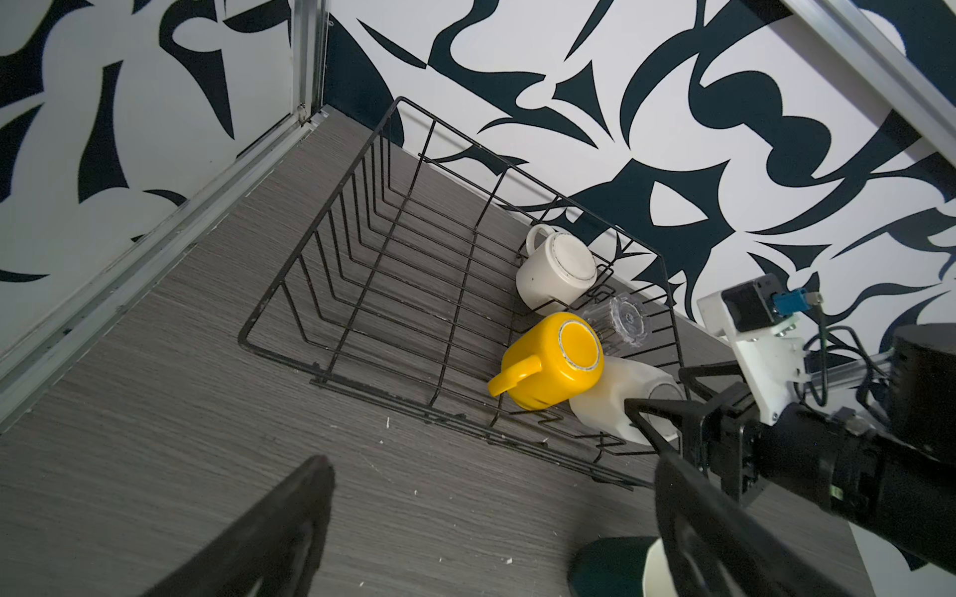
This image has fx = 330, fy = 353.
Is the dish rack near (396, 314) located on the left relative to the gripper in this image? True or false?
true
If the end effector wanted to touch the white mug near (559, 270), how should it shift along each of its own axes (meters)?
0.090 meters to the right; 0.080 meters down; 0.315 meters forward
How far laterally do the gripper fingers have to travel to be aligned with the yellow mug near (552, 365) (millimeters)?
63 millimeters to the right
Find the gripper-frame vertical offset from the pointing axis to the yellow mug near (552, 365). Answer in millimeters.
118 millimeters down
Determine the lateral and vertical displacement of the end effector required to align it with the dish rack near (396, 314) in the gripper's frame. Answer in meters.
0.107 meters to the left; 0.116 meters down
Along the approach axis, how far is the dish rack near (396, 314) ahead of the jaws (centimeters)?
around 27.6 centimeters
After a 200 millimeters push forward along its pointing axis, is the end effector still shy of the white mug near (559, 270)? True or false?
true
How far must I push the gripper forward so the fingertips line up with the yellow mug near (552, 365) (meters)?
around 0.190 meters
